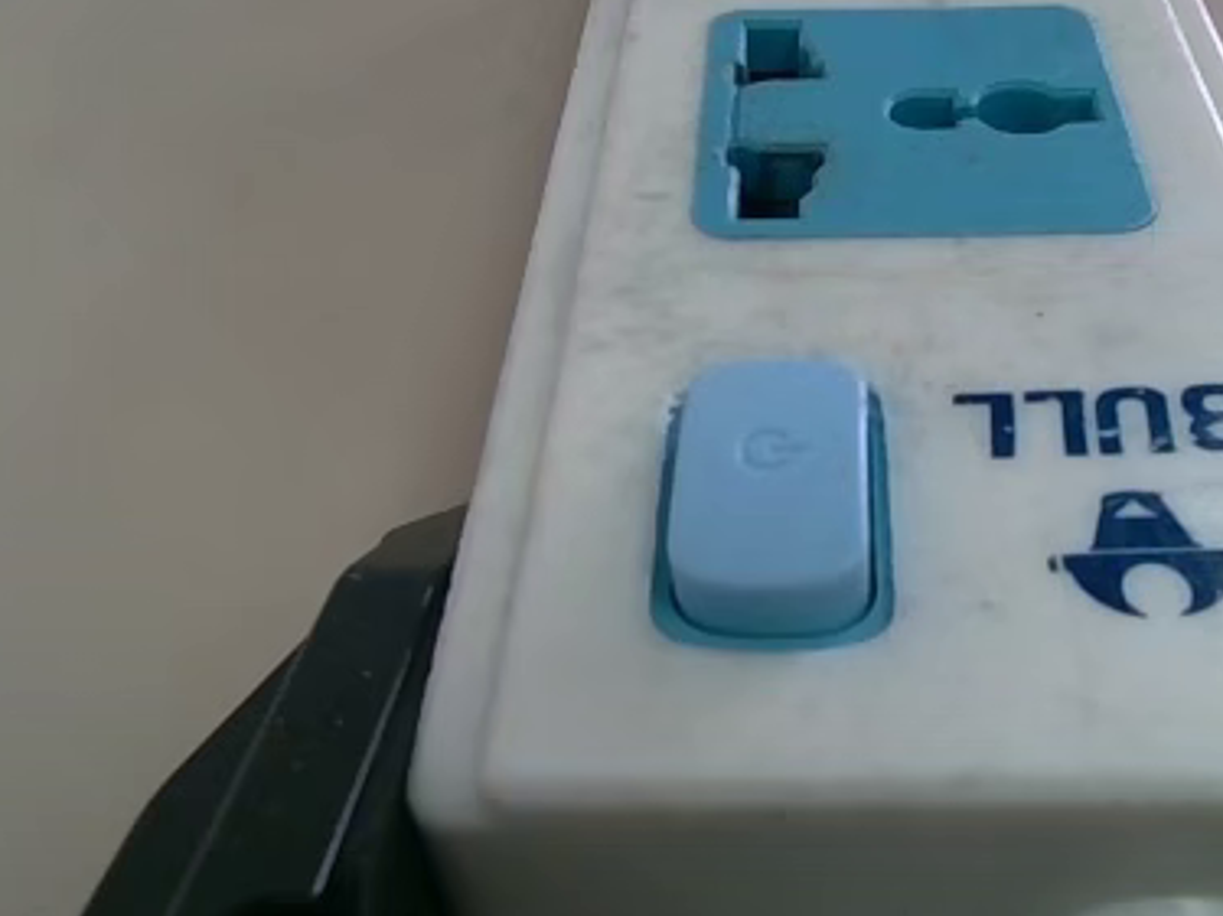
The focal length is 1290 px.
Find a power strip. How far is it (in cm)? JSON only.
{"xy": [970, 647], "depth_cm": 6.7}
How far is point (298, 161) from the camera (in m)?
0.154
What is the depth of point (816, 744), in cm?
6.3
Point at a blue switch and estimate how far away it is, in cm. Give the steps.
Location: (768, 516)
Opposite edges: (670, 498), (872, 498)
Apparent span = 872 − 670 = 202 px
True span ≈ 1.1 cm
Distance from the camera = focal length × true span ÷ apparent span = 1290 × 1.1 ÷ 202 = 7.0 cm
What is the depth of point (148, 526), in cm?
11.4
